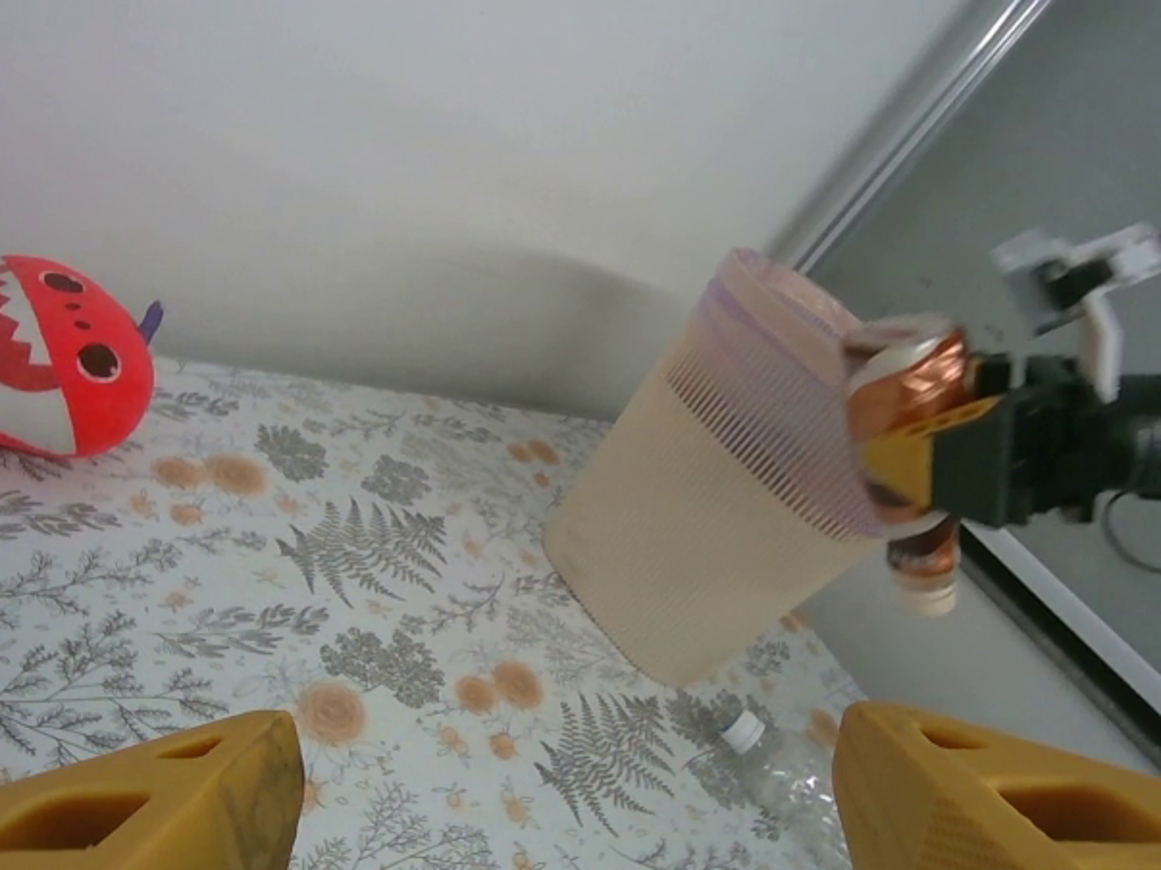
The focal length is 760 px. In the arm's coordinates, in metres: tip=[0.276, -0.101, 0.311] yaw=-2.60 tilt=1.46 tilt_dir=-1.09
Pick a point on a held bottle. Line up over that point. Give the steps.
Held bottle: at (913, 409)
Where the gripper would land: below the picture
Offset right in the picture: about 0.198 m
Offset up in the picture: about 0.269 m
Picture right, in the arm's axes = (cos(yaw), sin(yaw)) = (cos(-2.60), sin(-2.60)) = (-0.857, -0.516)
Picture up, in the arm's axes = (-sin(yaw), cos(yaw)) = (0.516, -0.857)
Move = offset right * picture right + offset up * picture up = 0.198 * (-0.857, -0.516) + 0.269 * (0.516, -0.857) = (-0.031, -0.333) m
New position = tip + move = (0.276, -0.101) + (-0.031, -0.333) = (0.245, -0.434) m
Distance to move = sqrt((-0.031)^2 + (-0.333)^2) = 0.334 m
Lined up to begin with (within 0.02 m)? 0.334 >= 0.02, so no
